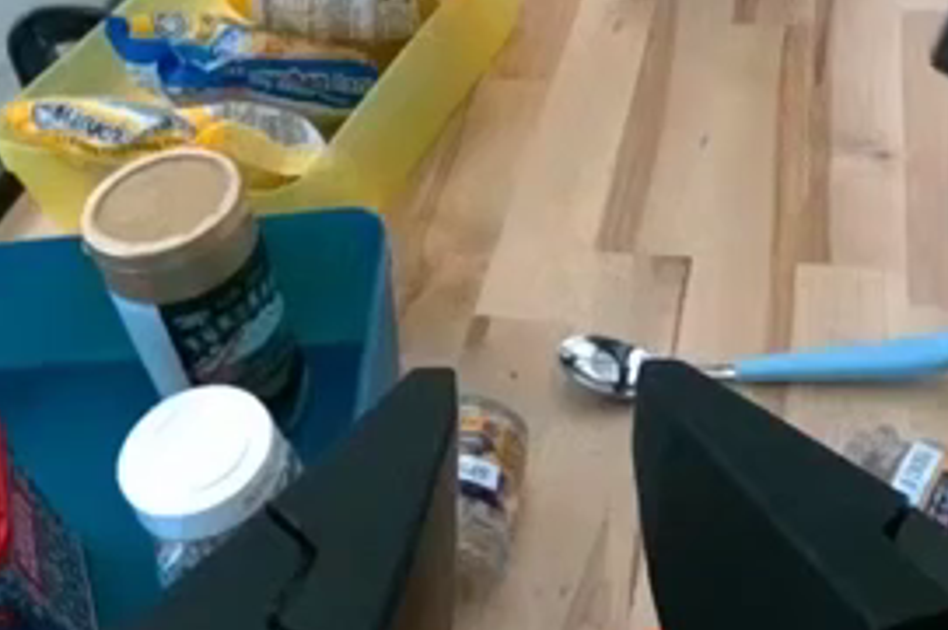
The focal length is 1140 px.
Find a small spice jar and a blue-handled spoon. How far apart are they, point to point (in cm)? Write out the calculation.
Small spice jar: pixel (173, 239), depth ≈ 38.1 cm
Blue-handled spoon: pixel (599, 358), depth ≈ 44.0 cm
Difference across the image ≈ 15.9 cm
Depth difference = 44.0 − 38.1 = 5.9 cm
Distance = √(difference across the image² + depth difference²) = √(15.9² + 5.9²) = 17.0 cm
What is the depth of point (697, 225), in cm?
50.4
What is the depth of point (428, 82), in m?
0.560
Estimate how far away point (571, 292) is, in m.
0.488
